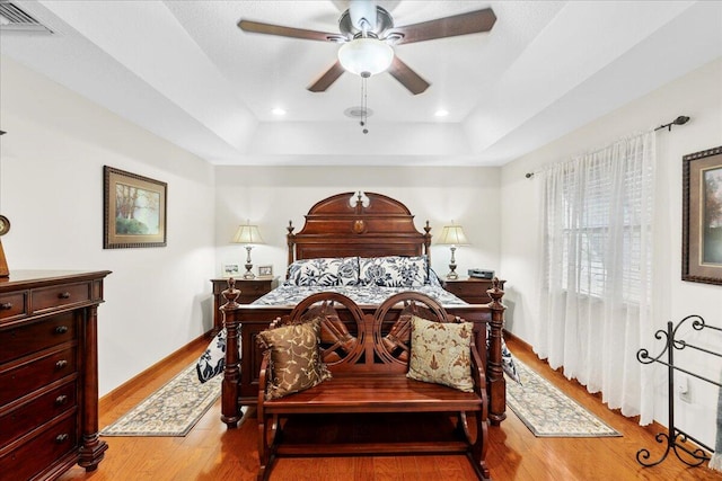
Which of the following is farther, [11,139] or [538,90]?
[538,90]

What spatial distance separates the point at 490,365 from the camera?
2.33m

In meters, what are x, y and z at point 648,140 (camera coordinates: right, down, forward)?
(2.01, -0.70, 2.32)

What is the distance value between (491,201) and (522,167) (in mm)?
703

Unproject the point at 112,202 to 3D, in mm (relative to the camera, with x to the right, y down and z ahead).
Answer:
(-2080, -321, 2766)

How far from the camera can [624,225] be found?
8.29ft

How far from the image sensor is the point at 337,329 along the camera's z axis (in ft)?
7.70

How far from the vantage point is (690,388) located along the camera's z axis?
208 centimetres

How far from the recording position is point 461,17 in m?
1.70

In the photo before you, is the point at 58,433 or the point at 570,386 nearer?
the point at 58,433

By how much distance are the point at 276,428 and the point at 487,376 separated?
147 centimetres

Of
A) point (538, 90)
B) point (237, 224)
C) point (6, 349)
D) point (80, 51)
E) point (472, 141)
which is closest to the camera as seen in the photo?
point (6, 349)

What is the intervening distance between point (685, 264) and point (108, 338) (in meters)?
4.22

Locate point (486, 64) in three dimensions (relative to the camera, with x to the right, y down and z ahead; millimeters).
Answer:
(995, -1392, 2615)

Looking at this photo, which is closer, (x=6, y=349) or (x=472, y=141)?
(x=6, y=349)

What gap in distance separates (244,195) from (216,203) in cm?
41

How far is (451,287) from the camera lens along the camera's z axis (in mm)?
4164

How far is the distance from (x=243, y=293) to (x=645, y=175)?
13.4 feet

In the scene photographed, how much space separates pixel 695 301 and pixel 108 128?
173 inches

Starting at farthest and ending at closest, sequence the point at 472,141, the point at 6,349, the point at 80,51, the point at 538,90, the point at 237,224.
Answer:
the point at 237,224 > the point at 472,141 > the point at 538,90 > the point at 80,51 > the point at 6,349

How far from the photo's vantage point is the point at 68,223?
2.38 meters

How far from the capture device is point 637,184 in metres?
2.42

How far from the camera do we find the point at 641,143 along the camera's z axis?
2381 millimetres
